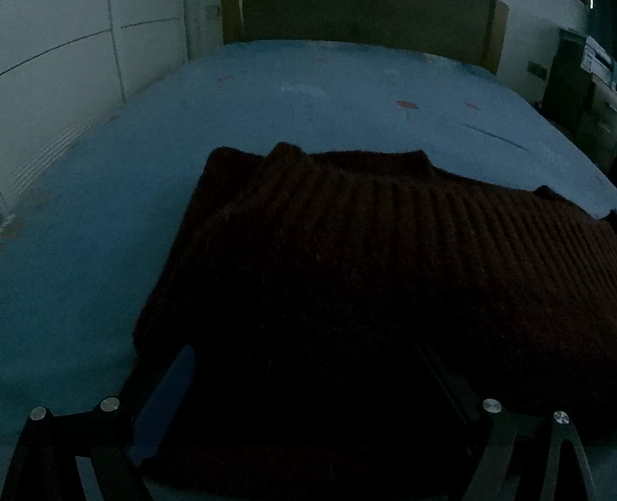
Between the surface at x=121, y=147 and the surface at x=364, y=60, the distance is 0.808m.
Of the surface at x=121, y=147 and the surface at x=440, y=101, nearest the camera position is the surface at x=121, y=147.
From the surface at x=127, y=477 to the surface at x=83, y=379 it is 0.116m.
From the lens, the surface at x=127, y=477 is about 0.042m away.
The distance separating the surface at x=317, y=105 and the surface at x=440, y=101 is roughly 0.301m.
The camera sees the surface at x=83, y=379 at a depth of 0.116m.
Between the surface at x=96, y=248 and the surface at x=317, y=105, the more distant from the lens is the surface at x=317, y=105.
